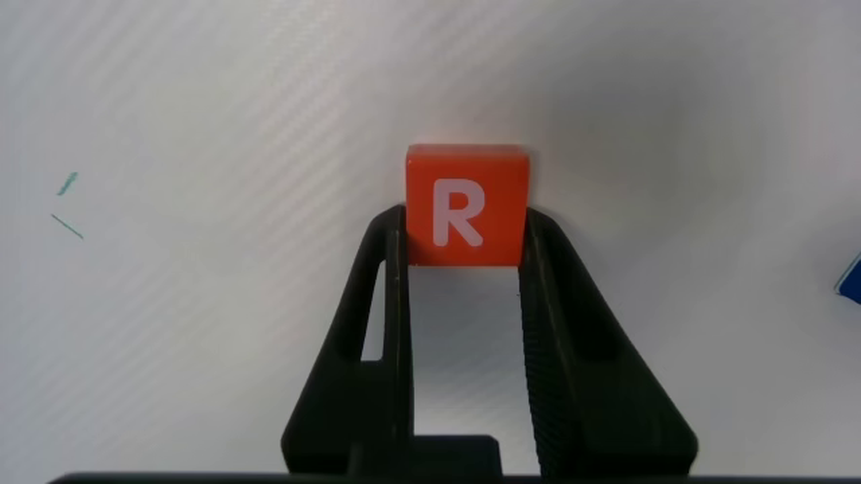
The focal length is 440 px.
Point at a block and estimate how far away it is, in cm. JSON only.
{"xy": [467, 179], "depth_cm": 10.0}
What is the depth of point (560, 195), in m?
0.108
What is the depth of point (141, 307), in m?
0.130
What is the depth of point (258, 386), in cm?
14.0
